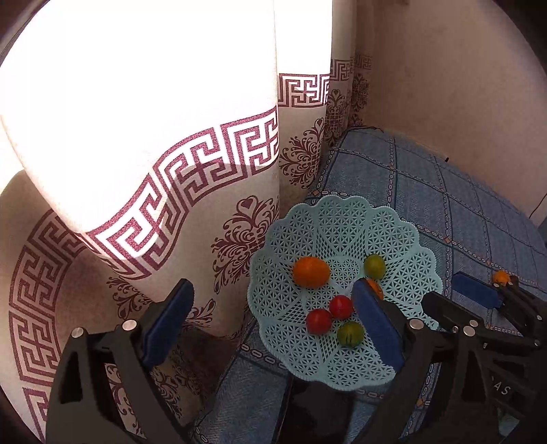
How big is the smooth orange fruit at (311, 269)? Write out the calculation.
Real size ≈ 3.5 cm
Edge pixels: (311, 256), (311, 288)
Size in the image = 288 - 256 = 32 px
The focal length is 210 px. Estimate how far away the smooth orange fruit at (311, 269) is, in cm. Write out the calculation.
Depth = focal length × real size / size in the image = 210 × 3.5 / 32 = 23.0 cm
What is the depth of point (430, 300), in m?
0.109
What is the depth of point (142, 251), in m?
0.096
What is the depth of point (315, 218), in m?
0.254
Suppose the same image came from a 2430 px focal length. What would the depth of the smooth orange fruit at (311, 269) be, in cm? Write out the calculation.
Depth = focal length × real size / size in the image = 2430 × 3.5 / 32 = 265.8 cm
